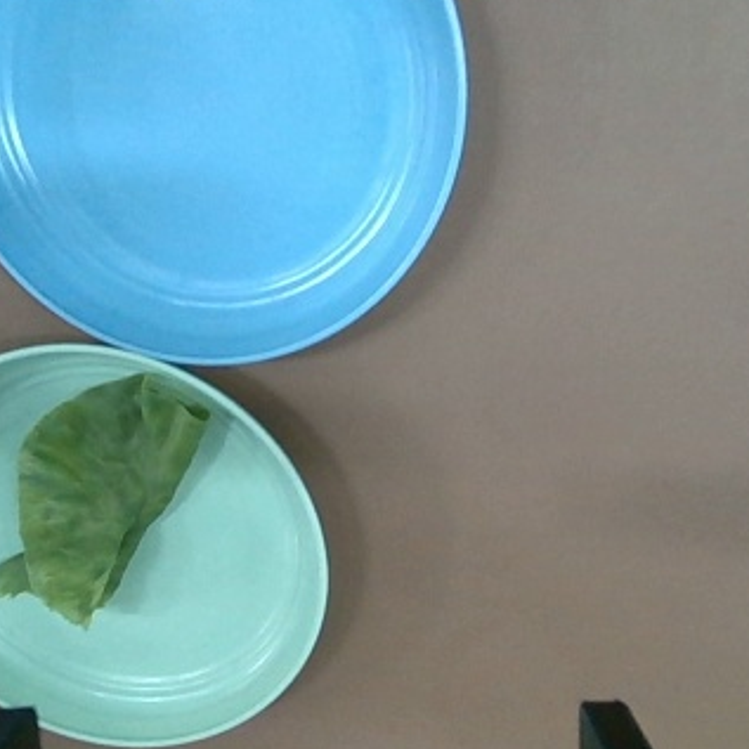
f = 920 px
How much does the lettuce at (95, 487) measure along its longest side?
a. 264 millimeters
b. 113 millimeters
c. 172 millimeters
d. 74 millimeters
b.
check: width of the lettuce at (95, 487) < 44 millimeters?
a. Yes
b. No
b.
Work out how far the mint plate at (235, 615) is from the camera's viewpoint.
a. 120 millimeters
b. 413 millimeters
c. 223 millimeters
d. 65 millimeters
b.
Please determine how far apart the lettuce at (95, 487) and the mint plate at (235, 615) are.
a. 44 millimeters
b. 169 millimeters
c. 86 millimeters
c.
